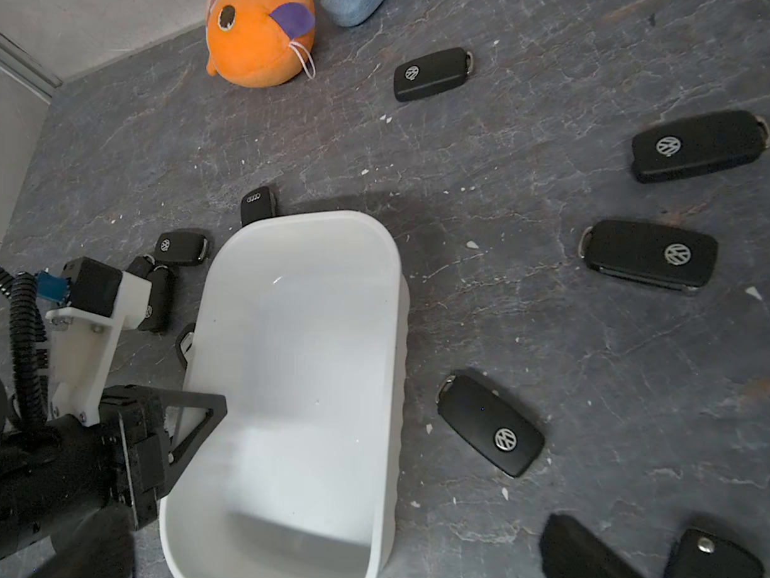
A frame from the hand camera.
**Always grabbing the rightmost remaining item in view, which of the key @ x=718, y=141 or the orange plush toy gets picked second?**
the orange plush toy

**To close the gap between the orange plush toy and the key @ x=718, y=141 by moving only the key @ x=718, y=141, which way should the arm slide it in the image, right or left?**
left

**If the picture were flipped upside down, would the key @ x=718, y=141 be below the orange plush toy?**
no

